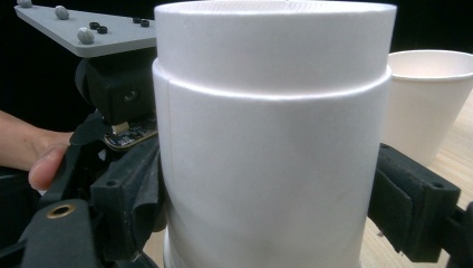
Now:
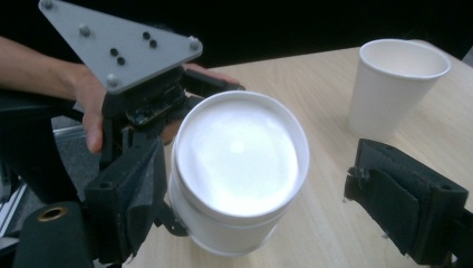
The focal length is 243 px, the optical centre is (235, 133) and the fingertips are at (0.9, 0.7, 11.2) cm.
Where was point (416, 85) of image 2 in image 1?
[455, 86]
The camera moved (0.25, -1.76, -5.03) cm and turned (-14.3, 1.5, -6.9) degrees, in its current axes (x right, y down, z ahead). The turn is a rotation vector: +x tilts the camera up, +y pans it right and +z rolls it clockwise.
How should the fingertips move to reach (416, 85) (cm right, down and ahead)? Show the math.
In image 1: (455, 86)
Lens distortion: small
With the camera's turn undone = (455, 86) rotated by (14.3, -1.5, 6.9) degrees = (466, 49)
Shift in x = 466 - 416 = 50 px
Pixels from centre = 466 - 235 = 231 px
Depth = (focal length * move right - pixels from centre * move ahead) / shift = (243 * 0.25 - 231 * (-5.03)) / 50 = (60.75 - (-1161.93)) / 50 = 1222.68 / 50 = 24.5 cm
Right of the camera = (x - centre x) * depth / focal length = (416 - 235) * 24.5 / 243 = 18.2 cm
Down from the camera = (y - centre y) * depth / focal length = (85 - 133) * 24.5 / 243 = -4.8 cm
From the fingertips = (right, down, depth) - fingertips = (18.2, -4.8, 24.5) - (0.9, 0.7, 11.2) = (17.3, -5.5, 13.3) cm
Between the fingers? no
